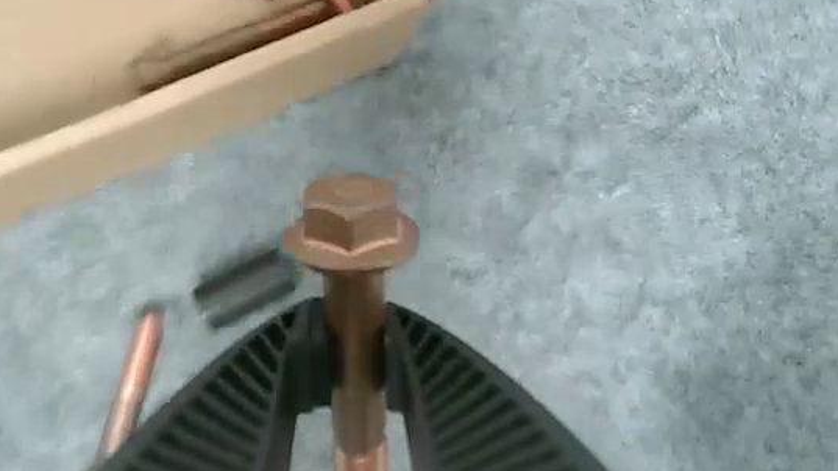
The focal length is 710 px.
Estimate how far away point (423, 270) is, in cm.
23.9
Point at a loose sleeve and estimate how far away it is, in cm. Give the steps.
Pixel: (247, 286)
Endpoints: (233, 257), (260, 308)
Size in pixels = √((260 − 233)² + (308 − 257)²) = 58 px
Real size ≈ 1.9 cm
Depth = focal length × real size ÷ size in pixels = 710 × 1.9 ÷ 58 = 23.3 cm
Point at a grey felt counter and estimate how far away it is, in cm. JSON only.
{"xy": [645, 142], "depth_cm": 24.6}
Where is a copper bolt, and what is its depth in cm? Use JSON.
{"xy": [350, 298], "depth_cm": 12.0}
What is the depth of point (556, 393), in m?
0.255
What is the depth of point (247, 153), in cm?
22.3
